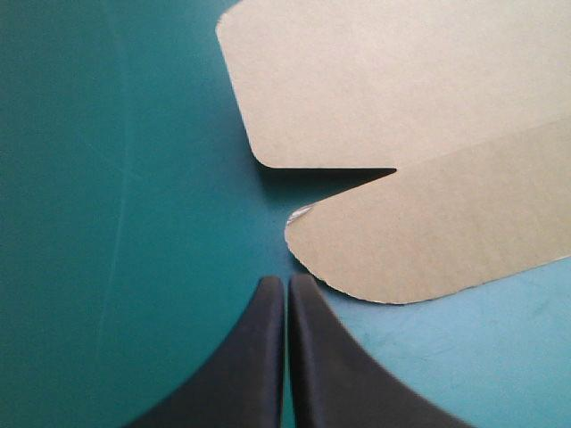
Is the spot at pixel (202,399) or is the spot at pixel (158,395) the farther one from the camera? Answer in a sentence. Of the spot at pixel (202,399) and the spot at pixel (158,395), the one farther from the camera is the spot at pixel (158,395).
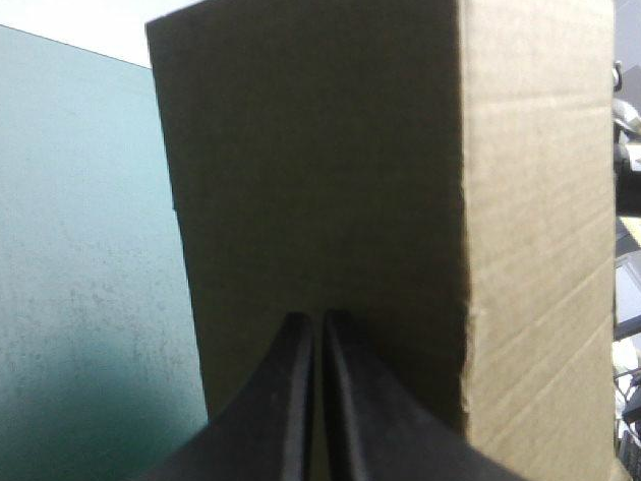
Is the spot at pixel (305,140) or is the spot at pixel (237,463) the farther one from the camera? Answer in a sentence. Of the spot at pixel (305,140) and the spot at pixel (237,463), the one farther from the camera is the spot at pixel (305,140).
